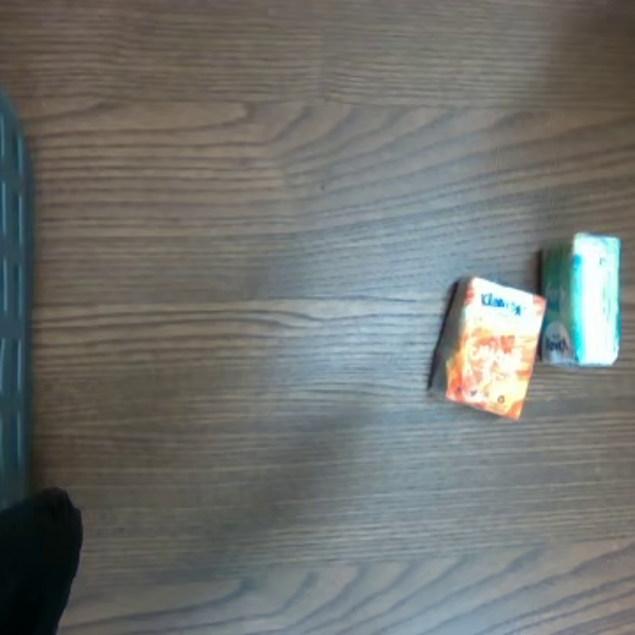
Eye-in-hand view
Q: Okay, and how long is the teal packet near (582, 263)? I need it in cm.
A: 7.4
Q: Any idea how wide the teal packet near (582, 263) is? I need it in cm.
A: 3.9
Q: Is the orange box near (493, 327) more than 3 cm in width? True or false?
A: True
Q: From where this photo was taken, how far away is the teal packet near (582, 263)? I need it in cm.
A: 32.4
Q: For the log: distance between the orange box near (493, 327) and the teal packet near (582, 263)? I need it in cm.
A: 6.2
